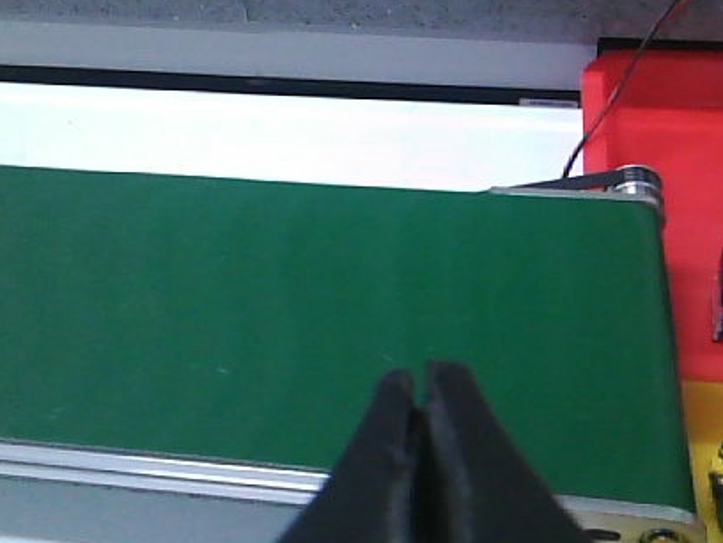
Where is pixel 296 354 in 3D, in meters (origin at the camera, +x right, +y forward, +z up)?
(-0.025, 0.343, -0.031)

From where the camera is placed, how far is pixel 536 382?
32.5 cm

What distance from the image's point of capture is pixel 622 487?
0.293 meters

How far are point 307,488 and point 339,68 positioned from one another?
1.113 feet

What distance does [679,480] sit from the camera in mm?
294

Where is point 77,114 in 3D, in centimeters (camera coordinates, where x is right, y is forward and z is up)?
(-18.9, 59.0, 10.5)

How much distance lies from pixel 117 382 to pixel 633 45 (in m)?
0.362

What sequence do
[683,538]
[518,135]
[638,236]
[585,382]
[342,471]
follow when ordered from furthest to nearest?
[518,135] > [638,236] > [585,382] > [683,538] > [342,471]

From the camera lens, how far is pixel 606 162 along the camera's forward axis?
0.466 metres

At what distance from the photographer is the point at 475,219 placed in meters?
0.386

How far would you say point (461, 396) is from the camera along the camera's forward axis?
0.105 m

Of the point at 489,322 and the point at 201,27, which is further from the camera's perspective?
the point at 201,27

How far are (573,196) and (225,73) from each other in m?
0.297

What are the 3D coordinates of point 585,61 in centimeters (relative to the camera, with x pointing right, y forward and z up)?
(14.2, 53.8, 13.3)

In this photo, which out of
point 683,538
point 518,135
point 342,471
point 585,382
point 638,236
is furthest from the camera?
point 518,135

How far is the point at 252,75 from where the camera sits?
594mm

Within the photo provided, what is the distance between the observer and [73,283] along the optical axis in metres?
0.380

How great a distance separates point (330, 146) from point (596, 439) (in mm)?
294

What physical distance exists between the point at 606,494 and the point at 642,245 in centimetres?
12.0

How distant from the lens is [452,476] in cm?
8.8

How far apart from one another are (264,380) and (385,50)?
295 millimetres

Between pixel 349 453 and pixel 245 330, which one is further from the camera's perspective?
pixel 245 330

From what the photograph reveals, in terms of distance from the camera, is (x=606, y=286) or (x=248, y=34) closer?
(x=606, y=286)
